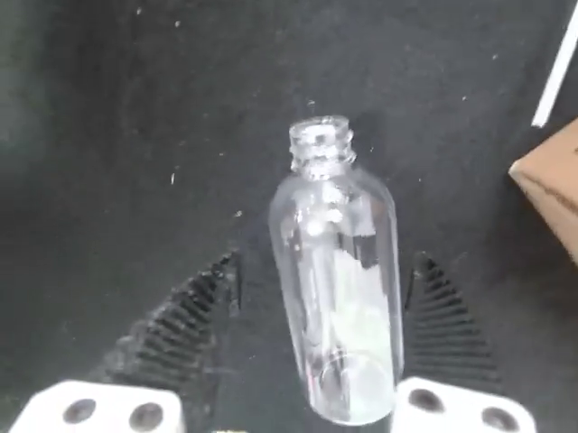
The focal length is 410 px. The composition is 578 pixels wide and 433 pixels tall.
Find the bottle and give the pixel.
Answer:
(339,271)

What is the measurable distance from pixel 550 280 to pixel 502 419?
0.392ft

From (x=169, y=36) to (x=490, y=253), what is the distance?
0.473 ft

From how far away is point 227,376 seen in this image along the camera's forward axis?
0.198 m

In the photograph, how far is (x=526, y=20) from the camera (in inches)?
5.04

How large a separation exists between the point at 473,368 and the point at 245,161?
10.0 centimetres

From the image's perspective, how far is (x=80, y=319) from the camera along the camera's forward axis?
18.7 centimetres

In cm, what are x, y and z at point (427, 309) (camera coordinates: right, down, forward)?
(3.5, 2.4, 10.1)

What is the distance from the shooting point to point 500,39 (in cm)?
13.1

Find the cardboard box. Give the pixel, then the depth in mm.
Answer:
(553, 188), 125 mm

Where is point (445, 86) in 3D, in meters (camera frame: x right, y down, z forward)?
(0.054, -0.042, 0.138)

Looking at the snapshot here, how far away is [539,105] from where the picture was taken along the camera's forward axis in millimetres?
135

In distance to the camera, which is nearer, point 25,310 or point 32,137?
point 32,137

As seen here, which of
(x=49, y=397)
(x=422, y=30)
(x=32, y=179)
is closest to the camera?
(x=49, y=397)

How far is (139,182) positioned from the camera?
0.518 feet

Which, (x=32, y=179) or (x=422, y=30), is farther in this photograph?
(x=32, y=179)

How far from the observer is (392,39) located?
13.3 centimetres

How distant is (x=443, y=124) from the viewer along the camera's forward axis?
143 mm
